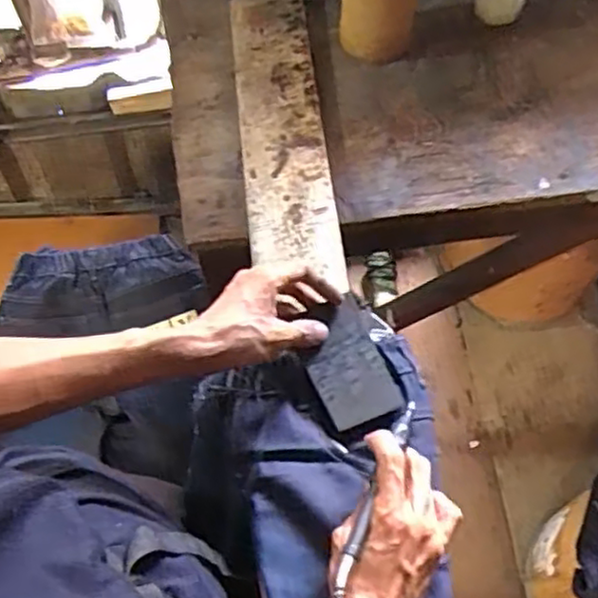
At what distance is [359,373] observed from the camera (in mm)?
643

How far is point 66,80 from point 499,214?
1165 millimetres

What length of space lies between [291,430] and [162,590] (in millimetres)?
193

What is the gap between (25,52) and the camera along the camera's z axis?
153.5cm

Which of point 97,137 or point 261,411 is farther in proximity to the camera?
point 97,137

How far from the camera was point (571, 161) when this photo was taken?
0.836 m

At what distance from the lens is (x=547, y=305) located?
1.594 metres

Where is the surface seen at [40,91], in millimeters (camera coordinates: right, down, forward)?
(-596, -478, 1593)

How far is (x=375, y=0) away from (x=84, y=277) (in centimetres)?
67.0

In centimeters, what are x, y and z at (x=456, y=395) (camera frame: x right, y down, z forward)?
(36.7, 22.6, 162.9)

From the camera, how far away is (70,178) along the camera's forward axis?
1.786 meters

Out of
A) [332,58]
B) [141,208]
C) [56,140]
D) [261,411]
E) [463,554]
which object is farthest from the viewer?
[141,208]

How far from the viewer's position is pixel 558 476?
5.030 feet

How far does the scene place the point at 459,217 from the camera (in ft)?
2.679

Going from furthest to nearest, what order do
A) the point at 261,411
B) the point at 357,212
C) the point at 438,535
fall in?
1. the point at 357,212
2. the point at 261,411
3. the point at 438,535

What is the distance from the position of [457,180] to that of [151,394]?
2.034 feet

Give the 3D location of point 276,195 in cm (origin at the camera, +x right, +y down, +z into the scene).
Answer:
(-2.5, -11.8, 78.8)

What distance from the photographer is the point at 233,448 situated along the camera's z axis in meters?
0.638

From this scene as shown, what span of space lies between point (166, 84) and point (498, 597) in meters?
1.305

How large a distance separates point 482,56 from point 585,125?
0.530ft

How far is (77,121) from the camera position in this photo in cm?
160.0

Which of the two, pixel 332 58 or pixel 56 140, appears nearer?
pixel 332 58

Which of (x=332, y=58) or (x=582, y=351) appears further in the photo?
(x=582, y=351)
